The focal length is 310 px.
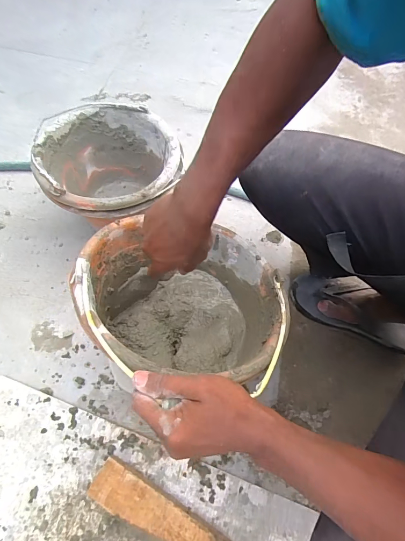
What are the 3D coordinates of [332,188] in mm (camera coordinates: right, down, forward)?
(175, -110, 423)

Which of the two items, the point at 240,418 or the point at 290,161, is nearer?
the point at 240,418

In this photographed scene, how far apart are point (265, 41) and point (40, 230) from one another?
59.2cm

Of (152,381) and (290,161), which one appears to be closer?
(152,381)

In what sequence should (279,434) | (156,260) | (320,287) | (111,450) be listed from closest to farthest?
(279,434) < (156,260) < (111,450) < (320,287)

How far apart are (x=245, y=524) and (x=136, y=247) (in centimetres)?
43.6

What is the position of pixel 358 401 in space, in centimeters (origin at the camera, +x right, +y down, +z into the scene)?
(27.5, 23.0, 55.3)

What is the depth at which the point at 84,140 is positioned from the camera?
0.624 m

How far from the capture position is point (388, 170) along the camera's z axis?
410mm

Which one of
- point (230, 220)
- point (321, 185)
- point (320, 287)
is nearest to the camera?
point (321, 185)

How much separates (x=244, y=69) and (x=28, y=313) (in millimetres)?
552

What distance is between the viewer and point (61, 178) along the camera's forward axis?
59.6 centimetres

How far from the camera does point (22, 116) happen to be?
0.862m

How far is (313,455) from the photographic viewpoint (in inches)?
10.09

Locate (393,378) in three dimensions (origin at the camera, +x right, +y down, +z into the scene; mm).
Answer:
(344, 195, 566)

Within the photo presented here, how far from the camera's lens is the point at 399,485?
9.46 inches

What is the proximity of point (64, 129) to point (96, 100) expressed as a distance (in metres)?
0.373

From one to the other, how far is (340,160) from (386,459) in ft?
1.118

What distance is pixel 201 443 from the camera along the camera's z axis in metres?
0.266

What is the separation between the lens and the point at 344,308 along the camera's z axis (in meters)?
0.607

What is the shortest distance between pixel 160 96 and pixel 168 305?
2.194ft

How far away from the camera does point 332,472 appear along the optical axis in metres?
0.248
